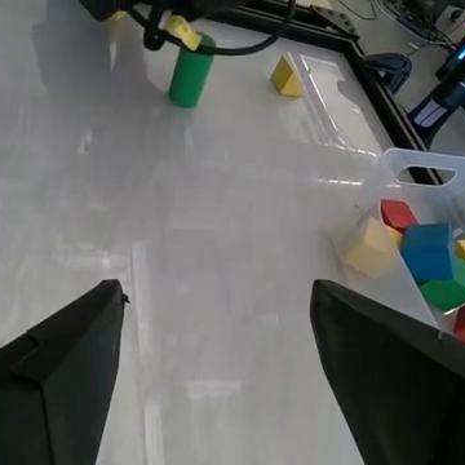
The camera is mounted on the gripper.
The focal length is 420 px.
Operator: In a pixel editor, which arrow, left or right, would you hold to drag a marker placed on the loose yellow block near [286, 75] over to the green cylinder near [189, 75]?
Robot: Left
Operator: Sweeping a vertical line from the image's left edge toward its right, would it reach the green cylinder near [189, 75] before the loose yellow block near [286, 75]?
Robot: Yes
